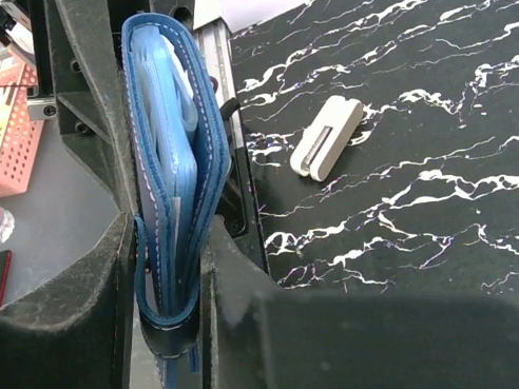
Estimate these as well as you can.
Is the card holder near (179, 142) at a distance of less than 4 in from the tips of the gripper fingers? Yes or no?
yes
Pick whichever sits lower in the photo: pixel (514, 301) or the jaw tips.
pixel (514, 301)
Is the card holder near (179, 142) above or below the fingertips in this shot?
above
